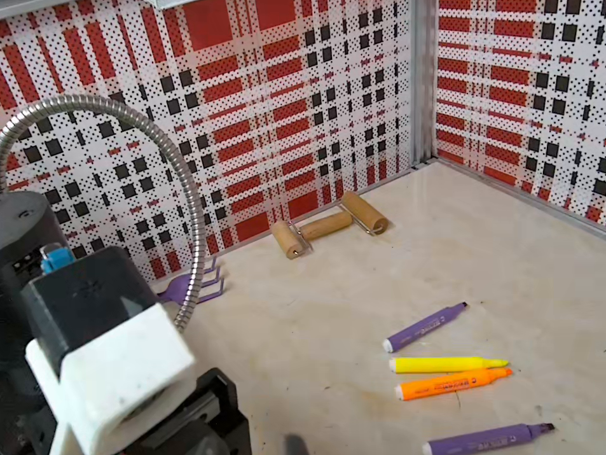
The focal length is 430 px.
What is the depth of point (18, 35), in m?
0.559
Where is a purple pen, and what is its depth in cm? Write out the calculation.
Pixel: (513, 434)
Endpoints: (424, 453), (554, 428)
Apparent size = √((554 - 424)² + (453 - 428)²) = 132 px
True size ≈ 12.6 cm
Distance from the camera = focal length × true size / apparent size = 430 × 12.6 / 132 = 41.0 cm
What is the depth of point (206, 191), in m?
0.764
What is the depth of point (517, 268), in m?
0.581
